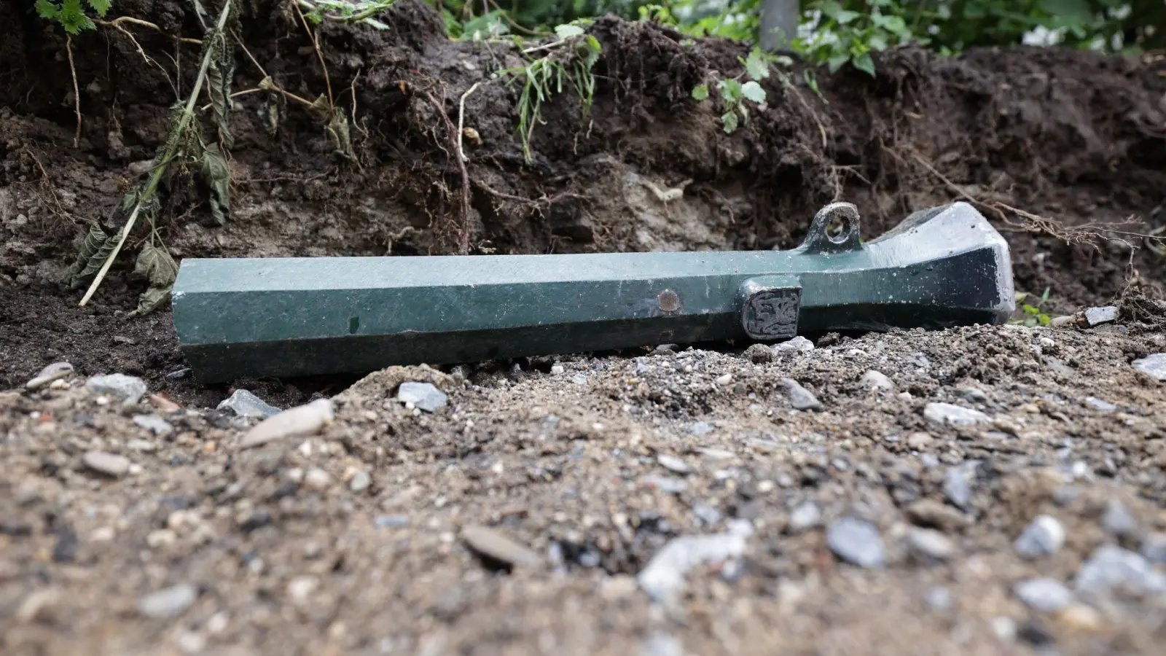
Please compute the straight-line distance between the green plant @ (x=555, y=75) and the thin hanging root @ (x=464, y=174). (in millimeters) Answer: 201
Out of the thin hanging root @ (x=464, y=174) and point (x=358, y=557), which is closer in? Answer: point (x=358, y=557)
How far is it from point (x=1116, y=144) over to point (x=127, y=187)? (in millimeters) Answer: 1528
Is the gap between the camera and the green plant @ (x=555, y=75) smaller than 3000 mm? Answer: Yes
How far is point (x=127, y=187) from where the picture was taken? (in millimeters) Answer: 913
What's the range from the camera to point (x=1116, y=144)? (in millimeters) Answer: 1405
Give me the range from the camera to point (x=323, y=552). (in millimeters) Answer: 500
